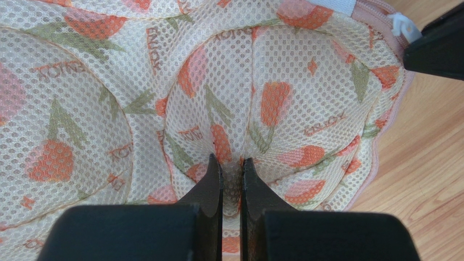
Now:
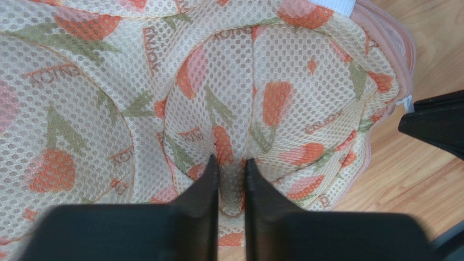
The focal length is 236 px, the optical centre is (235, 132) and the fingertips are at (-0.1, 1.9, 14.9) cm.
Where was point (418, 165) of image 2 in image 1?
[454, 177]
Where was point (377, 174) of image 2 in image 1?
[407, 187]
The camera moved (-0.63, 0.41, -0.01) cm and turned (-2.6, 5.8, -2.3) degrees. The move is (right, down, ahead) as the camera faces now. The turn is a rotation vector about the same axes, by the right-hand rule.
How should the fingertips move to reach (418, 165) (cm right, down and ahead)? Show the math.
Match in image 1: (454, 177)
Lens distortion: small
With the camera's turn undone = (454, 177) rotated by (2.6, -5.8, 2.3) degrees = (410, 170)
Disparity in x = 410 − 418 = -8 px, too small to triangulate
Depth ≈ 19.7 cm
Right of the camera ≈ 15.5 cm
Down from the camera ≈ 2.8 cm
From the fingertips = (right, down, depth) − fingertips = (15.5, 2.8, 19.7) − (-0.1, 1.9, 14.9) = (15.6, 0.9, 4.8) cm
Between the fingers? no
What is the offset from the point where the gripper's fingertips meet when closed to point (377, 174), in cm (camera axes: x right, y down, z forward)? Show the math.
Match in image 1: (407, 187)
Lens distortion: small
With the camera's turn undone = (407, 187) rotated by (2.6, -5.8, 2.3) degrees = (370, 179)
Disparity in x = 370 − 377 = -7 px, too small to triangulate
Depth ≈ 19.2 cm
Right of the camera ≈ 11.7 cm
Down from the camera ≈ 3.5 cm
From the fingertips = (right, down, depth) − fingertips = (11.7, 3.5, 19.2) − (-0.1, 1.9, 14.9) = (11.8, 1.6, 4.3) cm
Between the fingers? no
